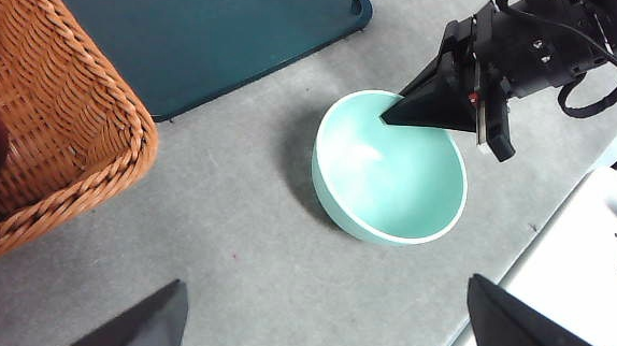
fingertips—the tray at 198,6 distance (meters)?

0.347 m

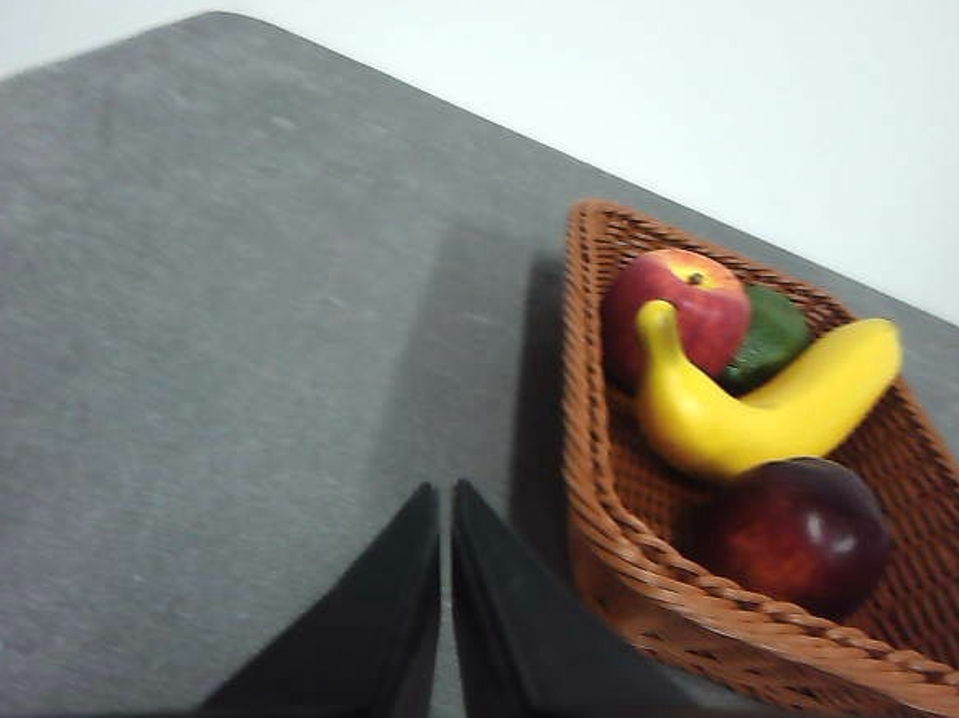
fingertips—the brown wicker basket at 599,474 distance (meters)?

0.125 m

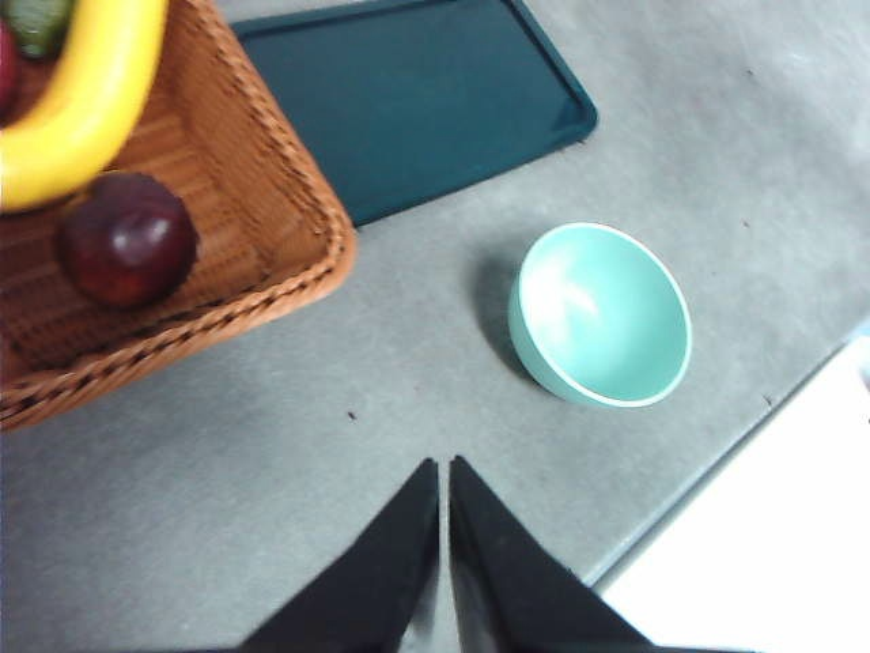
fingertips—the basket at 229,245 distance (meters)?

0.273 m

